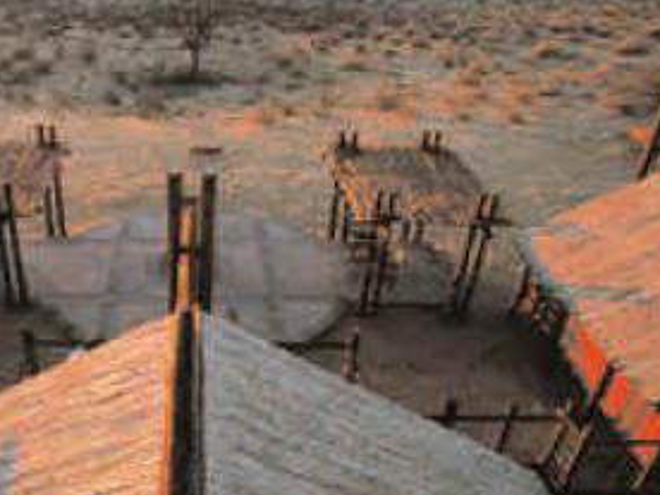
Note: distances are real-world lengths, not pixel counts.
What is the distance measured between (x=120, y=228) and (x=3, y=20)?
34.6 m

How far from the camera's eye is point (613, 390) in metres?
12.5

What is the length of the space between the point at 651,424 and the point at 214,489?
28.5 ft

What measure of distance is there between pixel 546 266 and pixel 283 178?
10320 mm

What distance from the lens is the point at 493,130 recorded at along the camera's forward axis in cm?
2713

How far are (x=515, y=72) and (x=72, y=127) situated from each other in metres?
22.5

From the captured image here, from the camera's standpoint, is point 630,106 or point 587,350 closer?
point 587,350

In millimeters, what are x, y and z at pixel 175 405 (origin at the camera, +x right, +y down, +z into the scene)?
(-1249, 1269, 5177)

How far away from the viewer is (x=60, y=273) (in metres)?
14.6

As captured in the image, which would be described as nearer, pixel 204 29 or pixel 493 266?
pixel 493 266

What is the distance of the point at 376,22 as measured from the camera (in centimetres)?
4666

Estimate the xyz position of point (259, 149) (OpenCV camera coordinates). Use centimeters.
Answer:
(-262, -358, 2354)

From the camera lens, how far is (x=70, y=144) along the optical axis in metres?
22.6

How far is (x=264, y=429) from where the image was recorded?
5.86 metres

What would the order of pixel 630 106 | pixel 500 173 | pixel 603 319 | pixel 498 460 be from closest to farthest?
pixel 498 460 < pixel 603 319 < pixel 500 173 < pixel 630 106

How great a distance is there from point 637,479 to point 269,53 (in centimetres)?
2993

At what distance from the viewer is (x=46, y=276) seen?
1447 centimetres

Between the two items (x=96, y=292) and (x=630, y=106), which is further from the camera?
(x=630, y=106)

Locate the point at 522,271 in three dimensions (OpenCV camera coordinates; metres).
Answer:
(4.41, 0.51, 17.27)

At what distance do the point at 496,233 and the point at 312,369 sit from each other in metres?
12.8

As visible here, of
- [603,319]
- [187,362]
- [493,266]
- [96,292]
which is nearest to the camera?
[187,362]

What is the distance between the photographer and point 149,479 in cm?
485

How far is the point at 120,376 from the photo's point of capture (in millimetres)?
5938
